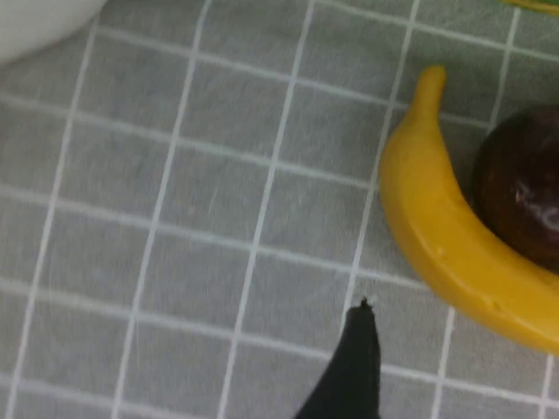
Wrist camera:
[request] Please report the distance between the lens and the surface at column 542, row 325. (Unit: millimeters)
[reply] It's about 204 millimeters away.
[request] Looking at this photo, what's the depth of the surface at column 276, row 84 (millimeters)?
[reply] Somewhere near 256 millimeters.
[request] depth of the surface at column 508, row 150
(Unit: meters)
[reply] I'd say 0.205 meters.
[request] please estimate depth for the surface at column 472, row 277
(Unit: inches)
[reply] Close to 8.2 inches.
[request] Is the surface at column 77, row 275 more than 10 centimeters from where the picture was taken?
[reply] Yes
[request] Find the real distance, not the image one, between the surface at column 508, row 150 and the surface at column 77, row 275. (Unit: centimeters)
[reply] About 20.0 centimeters apart.
